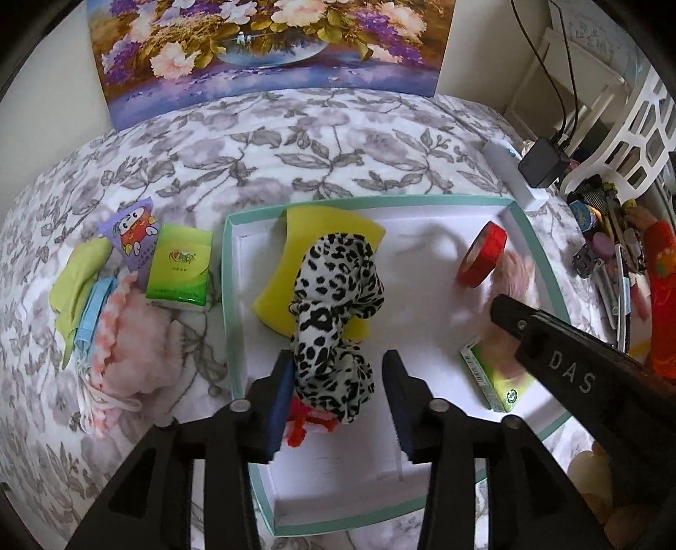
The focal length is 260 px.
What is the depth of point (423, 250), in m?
0.22
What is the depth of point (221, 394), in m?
0.16
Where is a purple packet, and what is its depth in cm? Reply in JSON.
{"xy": [133, 237], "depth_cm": 17.4}
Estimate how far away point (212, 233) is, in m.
0.19
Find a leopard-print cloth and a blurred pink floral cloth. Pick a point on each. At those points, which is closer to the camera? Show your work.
Leopard-print cloth: at (333, 296), depth ≈ 11.9 cm
Blurred pink floral cloth: at (513, 270), depth ≈ 14.6 cm
Compare the depths: 11.9 < 14.6
Closer to the camera: leopard-print cloth
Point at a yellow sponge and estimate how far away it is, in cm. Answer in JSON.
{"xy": [274, 296], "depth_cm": 16.0}
